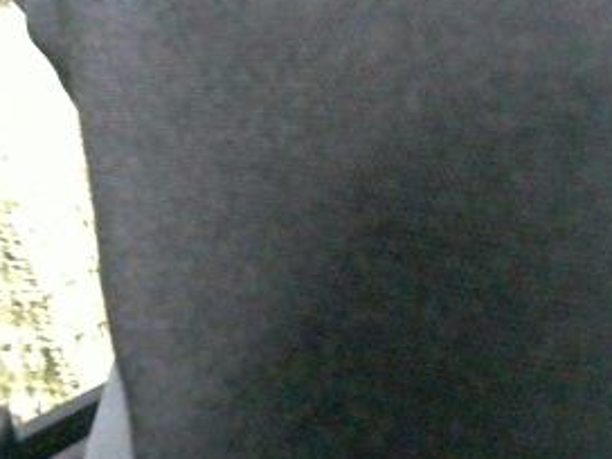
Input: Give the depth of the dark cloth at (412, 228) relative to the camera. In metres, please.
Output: about 0.046 m
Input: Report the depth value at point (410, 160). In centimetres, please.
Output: about 4.5 cm
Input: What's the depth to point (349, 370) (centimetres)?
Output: about 4.8 cm
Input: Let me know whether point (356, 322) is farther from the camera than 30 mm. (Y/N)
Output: Y
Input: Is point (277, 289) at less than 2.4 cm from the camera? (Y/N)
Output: N
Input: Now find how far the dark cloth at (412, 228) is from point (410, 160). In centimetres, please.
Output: about 0.6 cm
